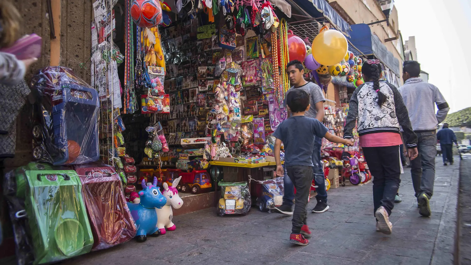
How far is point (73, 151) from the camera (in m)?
2.95
